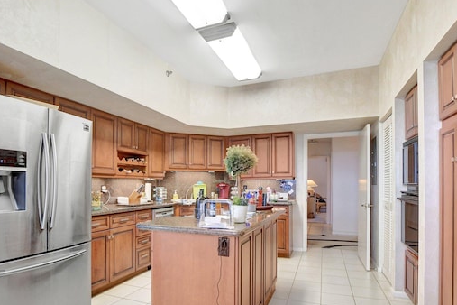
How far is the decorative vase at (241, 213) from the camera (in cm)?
213.9
